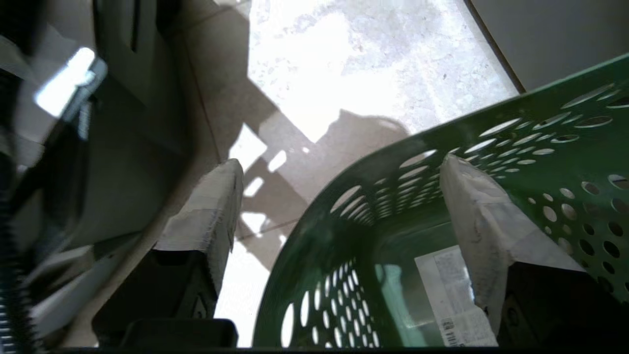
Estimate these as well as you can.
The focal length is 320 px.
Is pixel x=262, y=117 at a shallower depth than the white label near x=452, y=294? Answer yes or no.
no

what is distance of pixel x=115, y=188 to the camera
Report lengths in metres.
0.340 metres

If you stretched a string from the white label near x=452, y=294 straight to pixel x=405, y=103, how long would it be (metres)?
0.261 metres

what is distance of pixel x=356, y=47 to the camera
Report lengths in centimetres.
46.2 centimetres

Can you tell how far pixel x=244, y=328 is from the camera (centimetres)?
47.5 centimetres

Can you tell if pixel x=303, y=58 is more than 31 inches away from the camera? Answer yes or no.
no

